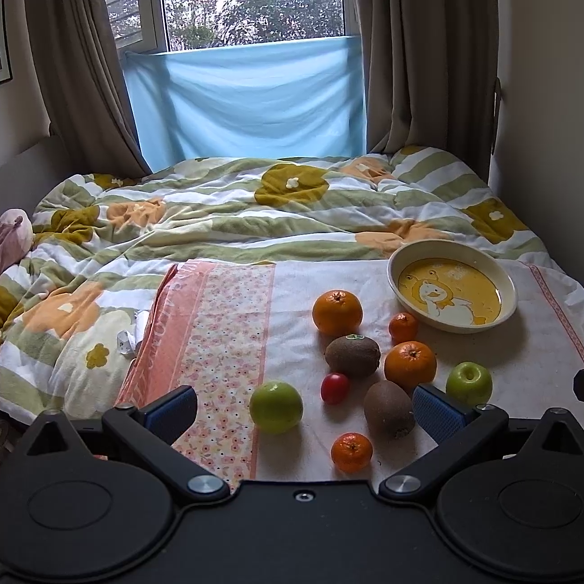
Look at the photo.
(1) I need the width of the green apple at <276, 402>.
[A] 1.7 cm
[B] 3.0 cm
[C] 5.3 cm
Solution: [C]
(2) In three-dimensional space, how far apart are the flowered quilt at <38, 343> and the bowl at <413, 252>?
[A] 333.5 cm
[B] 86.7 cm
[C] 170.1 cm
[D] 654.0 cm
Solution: [B]
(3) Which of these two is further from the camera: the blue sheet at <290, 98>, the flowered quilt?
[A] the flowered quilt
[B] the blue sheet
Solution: [B]
